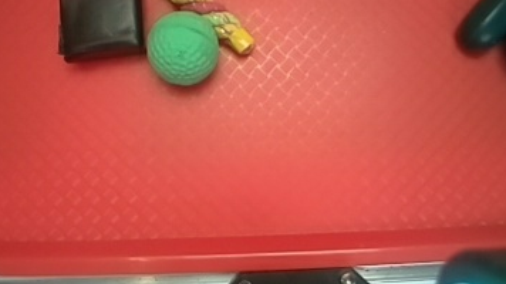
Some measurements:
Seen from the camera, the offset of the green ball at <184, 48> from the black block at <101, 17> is 5 centimetres to the right, 2 centimetres down and 1 centimetre back.
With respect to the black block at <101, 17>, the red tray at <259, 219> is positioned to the right in the frame.
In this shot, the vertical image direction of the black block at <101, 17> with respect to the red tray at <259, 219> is up.
